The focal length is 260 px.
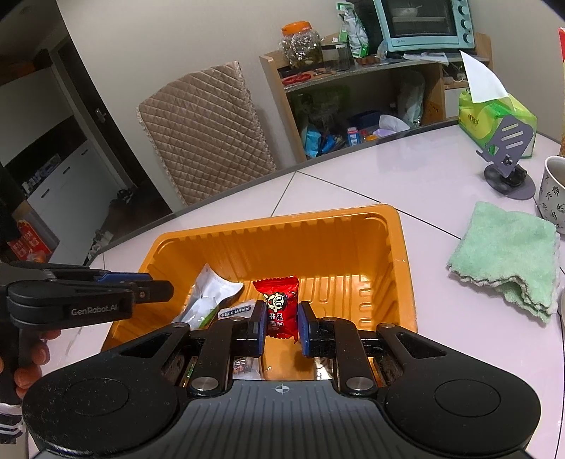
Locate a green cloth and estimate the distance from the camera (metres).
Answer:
(508, 254), 0.183 metres

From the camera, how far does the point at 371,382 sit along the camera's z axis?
0.057m

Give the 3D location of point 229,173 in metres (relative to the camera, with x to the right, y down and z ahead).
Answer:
(-0.217, -0.287, 1.038)

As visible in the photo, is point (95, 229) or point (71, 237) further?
point (95, 229)

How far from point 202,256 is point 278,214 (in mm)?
128

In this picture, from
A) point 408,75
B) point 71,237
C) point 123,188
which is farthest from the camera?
point 123,188

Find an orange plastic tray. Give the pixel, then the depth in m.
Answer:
[317, 226], 0.240 m

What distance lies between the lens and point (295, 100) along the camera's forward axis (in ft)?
3.344

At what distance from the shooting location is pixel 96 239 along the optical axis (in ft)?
6.830

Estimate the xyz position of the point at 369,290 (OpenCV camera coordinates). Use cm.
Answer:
(8.5, 4.4, 24.4)

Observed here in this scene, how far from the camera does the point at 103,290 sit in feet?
0.465

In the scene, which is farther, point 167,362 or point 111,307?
point 111,307

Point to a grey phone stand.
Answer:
(508, 148)

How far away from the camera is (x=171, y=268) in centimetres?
30.4

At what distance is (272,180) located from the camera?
442mm

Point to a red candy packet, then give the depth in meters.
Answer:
(278, 303), 0.139 meters

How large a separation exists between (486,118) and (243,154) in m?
0.860

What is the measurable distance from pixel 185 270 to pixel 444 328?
0.295m

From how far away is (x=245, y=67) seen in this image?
0.958 meters

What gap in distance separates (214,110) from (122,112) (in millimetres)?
543

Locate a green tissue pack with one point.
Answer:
(495, 117)

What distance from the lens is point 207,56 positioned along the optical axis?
2.923 ft
